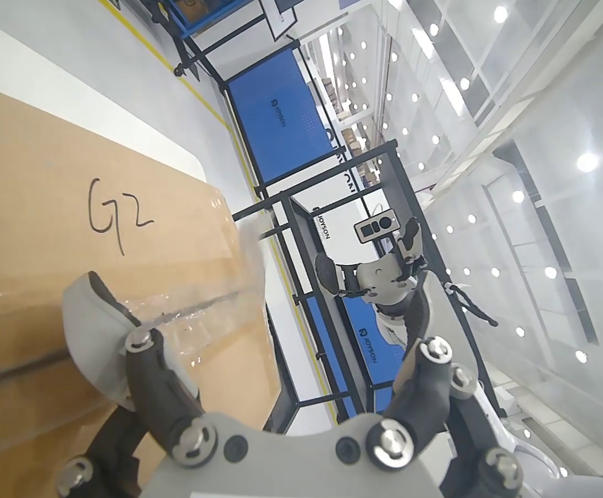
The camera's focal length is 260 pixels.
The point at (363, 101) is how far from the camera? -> 17.4 feet.
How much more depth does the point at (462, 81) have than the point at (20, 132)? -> 13.9 feet.
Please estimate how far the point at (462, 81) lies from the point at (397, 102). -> 4.1 feet.
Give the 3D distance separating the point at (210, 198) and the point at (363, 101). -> 19.5 feet.
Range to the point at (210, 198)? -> 0.9 feet.
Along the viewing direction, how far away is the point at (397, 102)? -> 17.5 feet.
